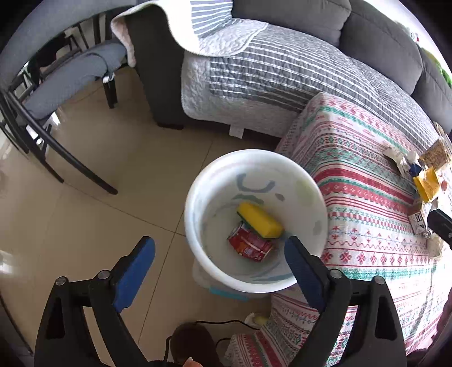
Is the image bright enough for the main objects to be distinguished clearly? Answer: Yes, the scene is adequately lit and the main objects can be distinguished clearly.
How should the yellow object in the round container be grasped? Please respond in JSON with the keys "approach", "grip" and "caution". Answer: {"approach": "from above, through the open top of the container", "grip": "gentle pinch across the narrow sides", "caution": "avoid striking the rim or catching the red packet beside it"}
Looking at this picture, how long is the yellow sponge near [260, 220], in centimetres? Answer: 11.0 centimetres
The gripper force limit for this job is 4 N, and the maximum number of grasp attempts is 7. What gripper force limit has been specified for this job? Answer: The specified gripper force limit is 4 N.
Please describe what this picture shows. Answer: A white round container holding a yellow item and a red packet stands on a tiled floor beside a table with a patterned cloth and a sofa with a striped cover, with dark gripper fingers visible at the lower edge.
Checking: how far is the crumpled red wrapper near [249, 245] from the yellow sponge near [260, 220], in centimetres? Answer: 5.9 centimetres
